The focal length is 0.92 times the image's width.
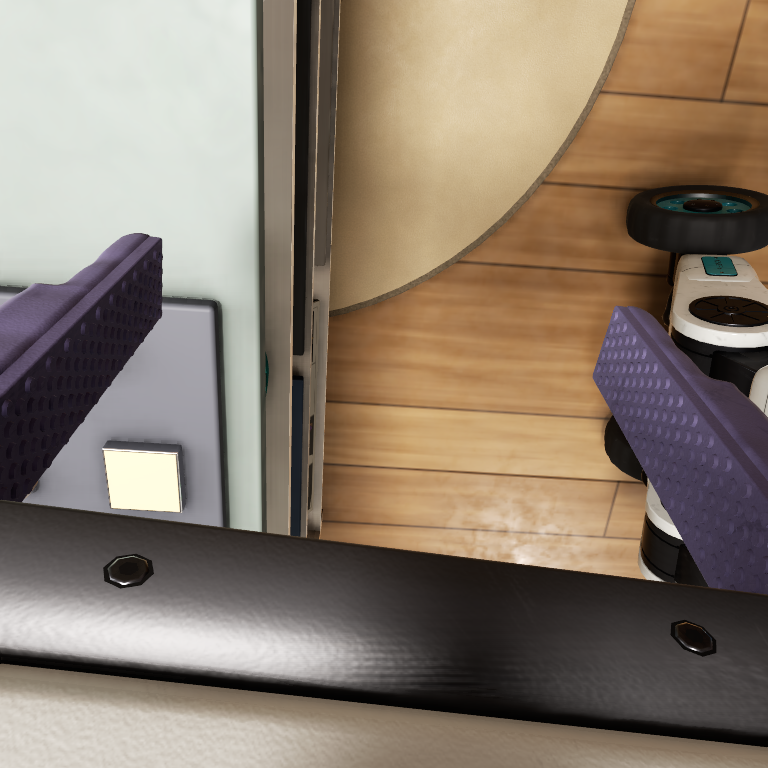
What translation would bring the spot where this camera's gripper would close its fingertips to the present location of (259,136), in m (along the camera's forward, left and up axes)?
(0.122, 0.058, 0.093)

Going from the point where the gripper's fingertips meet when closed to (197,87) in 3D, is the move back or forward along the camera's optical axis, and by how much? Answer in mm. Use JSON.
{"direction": "forward", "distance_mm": 107}

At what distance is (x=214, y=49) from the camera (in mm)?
307

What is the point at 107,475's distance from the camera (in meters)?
0.382

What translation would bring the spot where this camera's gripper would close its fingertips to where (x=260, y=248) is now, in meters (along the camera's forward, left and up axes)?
(0.146, 0.062, 0.046)

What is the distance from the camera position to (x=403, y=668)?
0.215 feet

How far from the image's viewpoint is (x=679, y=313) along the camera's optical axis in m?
0.781

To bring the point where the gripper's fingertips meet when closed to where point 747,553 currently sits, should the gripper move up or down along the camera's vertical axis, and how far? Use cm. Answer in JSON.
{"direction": "down", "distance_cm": 5.1}

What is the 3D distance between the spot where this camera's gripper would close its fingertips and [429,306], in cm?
103.7

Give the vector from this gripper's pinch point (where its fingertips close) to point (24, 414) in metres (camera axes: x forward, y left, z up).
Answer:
(-0.082, 0.064, -0.027)

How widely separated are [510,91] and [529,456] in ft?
2.171

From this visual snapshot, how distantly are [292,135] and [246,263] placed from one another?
213 mm

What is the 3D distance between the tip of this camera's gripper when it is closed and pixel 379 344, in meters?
1.062

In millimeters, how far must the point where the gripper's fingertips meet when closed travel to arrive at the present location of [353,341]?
1061

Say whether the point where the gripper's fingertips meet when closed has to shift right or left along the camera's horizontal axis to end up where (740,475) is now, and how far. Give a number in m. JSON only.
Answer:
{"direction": "right", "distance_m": 0.065}

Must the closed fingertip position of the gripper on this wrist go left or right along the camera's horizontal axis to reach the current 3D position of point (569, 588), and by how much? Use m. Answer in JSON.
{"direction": "right", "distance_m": 0.020}

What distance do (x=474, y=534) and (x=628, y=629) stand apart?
142.9 cm

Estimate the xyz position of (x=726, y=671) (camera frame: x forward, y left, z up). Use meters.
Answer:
(0.071, -0.034, -0.029)

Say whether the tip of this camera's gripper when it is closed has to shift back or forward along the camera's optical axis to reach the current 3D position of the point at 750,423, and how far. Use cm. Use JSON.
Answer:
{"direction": "back", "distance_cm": 6.0}

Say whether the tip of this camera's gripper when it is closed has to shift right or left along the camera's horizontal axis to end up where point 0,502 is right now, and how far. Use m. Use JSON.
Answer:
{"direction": "left", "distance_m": 0.042}
